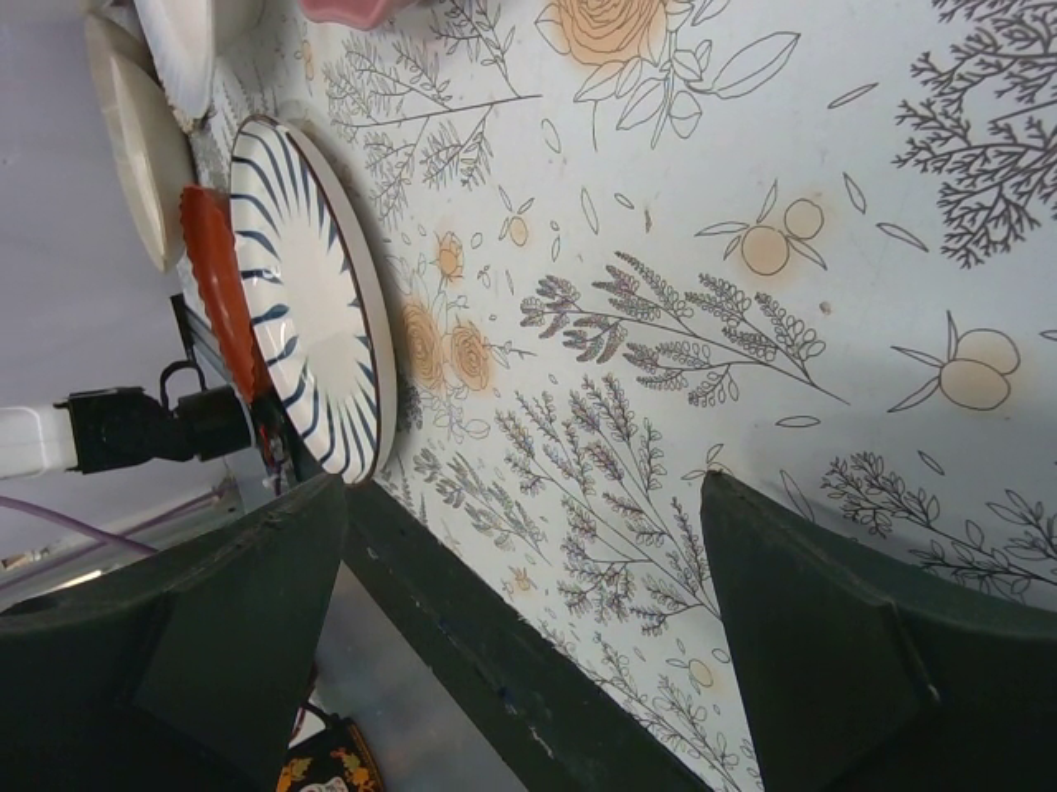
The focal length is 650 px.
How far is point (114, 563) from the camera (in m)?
0.839
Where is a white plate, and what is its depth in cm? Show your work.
Location: (309, 279)
Edge pixels: (269, 119), (360, 481)
Apparent size = sqrt((360 - 269)**2 + (481 - 119)**2) = 373 px
Physical size ~ 19.2 cm
Distance from the camera = focal length * physical size / apparent size = 650 * 19.2 / 373 = 33.5 cm
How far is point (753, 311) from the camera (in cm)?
14.5
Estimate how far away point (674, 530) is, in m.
0.188
